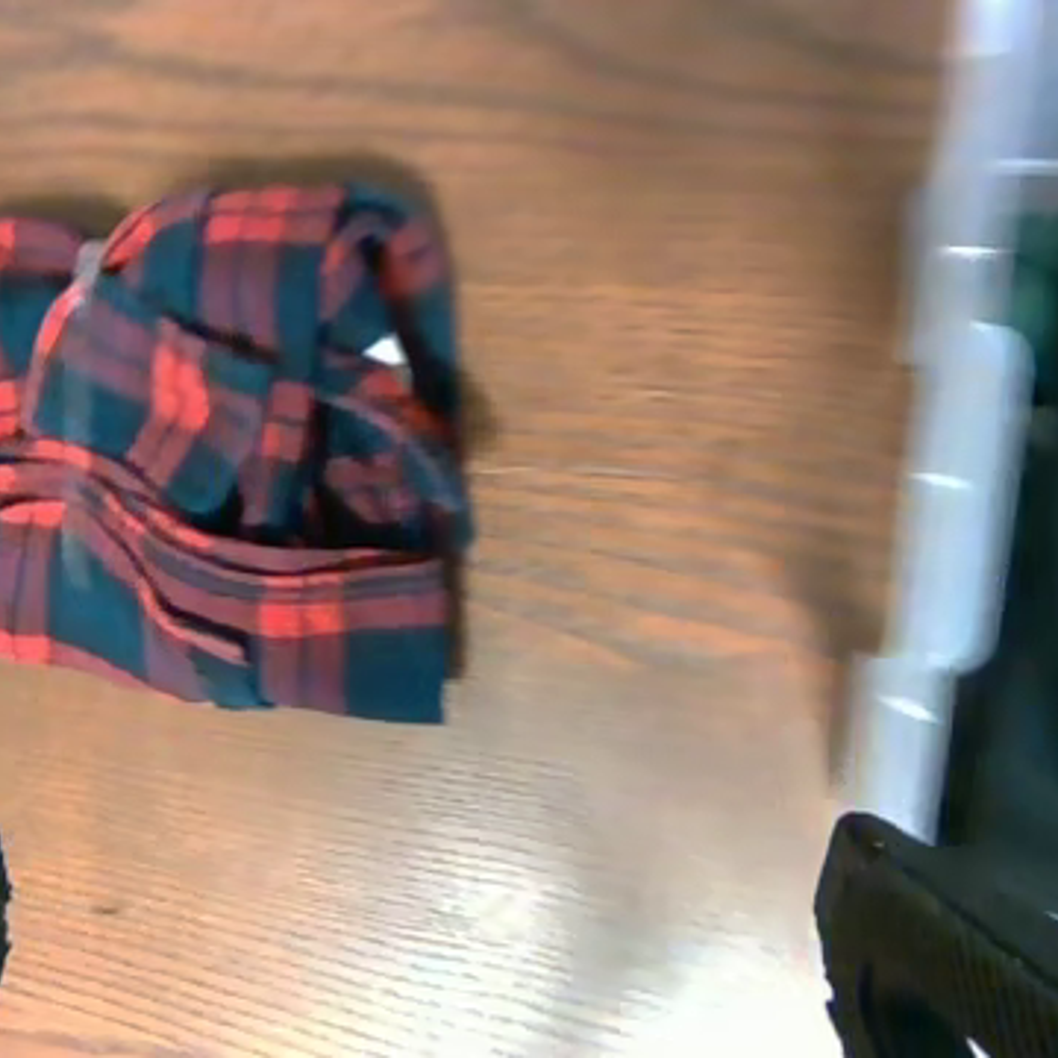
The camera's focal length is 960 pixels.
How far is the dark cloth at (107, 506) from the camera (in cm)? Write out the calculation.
True size ≈ 16.6 cm
Edge pixels: (107, 242), (107, 674)
Size in pixels = 674 - 242 = 432 px
Depth = focal length × true size / size in pixels = 960 × 16.6 / 432 = 36.9 cm
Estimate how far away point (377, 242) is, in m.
0.358
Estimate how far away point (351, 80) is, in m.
0.389
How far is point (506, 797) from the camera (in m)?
0.366
